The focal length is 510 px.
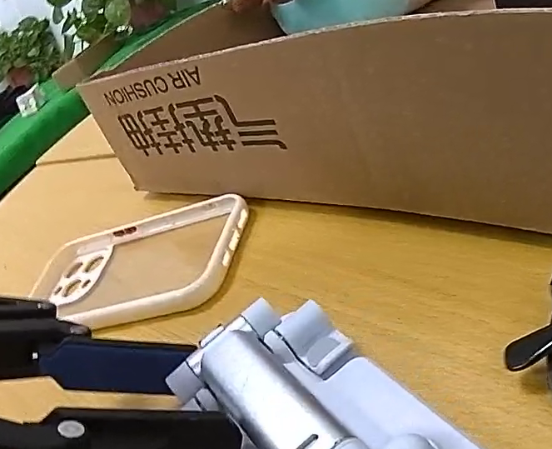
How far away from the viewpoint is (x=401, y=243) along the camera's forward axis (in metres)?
0.197

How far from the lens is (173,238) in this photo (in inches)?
11.09

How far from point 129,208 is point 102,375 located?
20.5 cm

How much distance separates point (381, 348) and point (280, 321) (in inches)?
1.35

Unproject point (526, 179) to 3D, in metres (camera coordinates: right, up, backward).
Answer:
(0.079, 0.017, -0.152)

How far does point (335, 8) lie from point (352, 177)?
192 mm

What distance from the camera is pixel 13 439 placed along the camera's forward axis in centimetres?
10.0

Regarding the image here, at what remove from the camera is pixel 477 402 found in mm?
130

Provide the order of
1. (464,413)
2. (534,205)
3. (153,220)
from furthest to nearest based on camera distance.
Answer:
(153,220) > (534,205) > (464,413)

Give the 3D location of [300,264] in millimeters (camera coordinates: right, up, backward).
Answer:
(10, -17, -215)

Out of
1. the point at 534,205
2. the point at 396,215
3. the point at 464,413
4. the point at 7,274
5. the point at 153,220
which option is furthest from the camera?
the point at 7,274

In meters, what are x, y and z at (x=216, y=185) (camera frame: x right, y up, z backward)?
(-0.032, 0.022, -0.278)

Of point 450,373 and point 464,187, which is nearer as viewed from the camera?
point 450,373

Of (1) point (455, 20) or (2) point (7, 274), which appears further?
(2) point (7, 274)

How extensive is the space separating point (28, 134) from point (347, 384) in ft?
3.497

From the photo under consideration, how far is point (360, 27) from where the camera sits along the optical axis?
15.5cm

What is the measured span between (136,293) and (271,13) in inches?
10.30

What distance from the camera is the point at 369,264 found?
0.196 m

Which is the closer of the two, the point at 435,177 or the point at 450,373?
the point at 450,373

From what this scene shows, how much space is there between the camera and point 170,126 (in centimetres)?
26.7

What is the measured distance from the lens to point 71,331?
168 mm

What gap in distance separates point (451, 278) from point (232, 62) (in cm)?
12.2

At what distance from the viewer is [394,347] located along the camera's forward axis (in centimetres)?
15.9
